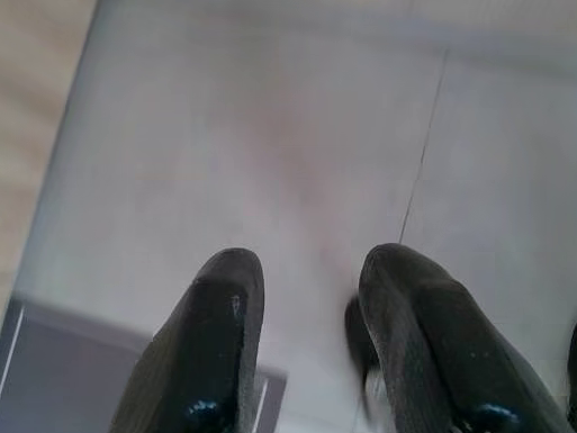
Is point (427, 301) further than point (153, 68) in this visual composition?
No

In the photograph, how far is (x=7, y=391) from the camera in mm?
722

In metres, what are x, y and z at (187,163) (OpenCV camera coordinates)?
(-0.168, -0.088, 0.750)

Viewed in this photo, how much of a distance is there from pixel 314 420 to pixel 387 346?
0.644 meters

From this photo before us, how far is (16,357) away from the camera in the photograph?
0.719 metres

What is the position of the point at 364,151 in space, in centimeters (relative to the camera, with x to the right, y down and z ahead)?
(11.6, -9.9, 69.1)

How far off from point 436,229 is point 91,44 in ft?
2.198

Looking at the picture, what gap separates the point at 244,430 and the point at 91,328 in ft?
2.395

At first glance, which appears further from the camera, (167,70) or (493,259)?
(167,70)

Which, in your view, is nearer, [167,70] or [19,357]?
[19,357]

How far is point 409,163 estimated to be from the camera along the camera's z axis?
678 millimetres

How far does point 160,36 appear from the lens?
81.9 cm

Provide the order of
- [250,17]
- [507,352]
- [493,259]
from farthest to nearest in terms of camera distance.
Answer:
[250,17]
[493,259]
[507,352]

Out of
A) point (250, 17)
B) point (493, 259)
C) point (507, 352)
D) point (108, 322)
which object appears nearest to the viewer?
point (507, 352)

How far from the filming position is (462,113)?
67.5 centimetres

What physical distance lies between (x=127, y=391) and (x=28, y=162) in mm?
709

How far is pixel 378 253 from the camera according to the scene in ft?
0.305

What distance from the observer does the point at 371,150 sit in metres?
0.690

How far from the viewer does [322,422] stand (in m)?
0.662

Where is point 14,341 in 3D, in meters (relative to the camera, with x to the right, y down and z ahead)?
(-0.448, 0.203, 0.718)

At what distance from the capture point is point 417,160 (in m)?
0.677

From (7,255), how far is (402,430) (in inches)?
28.75

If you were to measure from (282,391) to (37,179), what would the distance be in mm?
496
